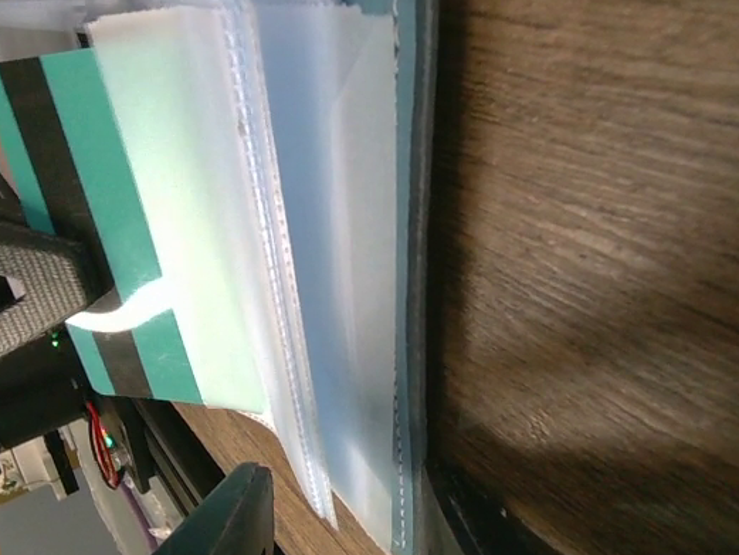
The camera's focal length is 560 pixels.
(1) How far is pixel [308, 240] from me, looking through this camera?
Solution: roughly 85 millimeters
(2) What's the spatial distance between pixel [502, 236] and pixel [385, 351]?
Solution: roughly 27 millimeters
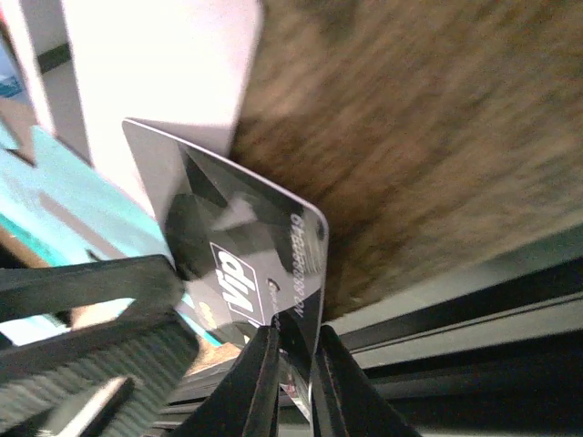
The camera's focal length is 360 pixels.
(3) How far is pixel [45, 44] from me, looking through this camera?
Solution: roughly 73 millimeters
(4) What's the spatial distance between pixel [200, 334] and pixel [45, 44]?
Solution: roughly 108 millimeters
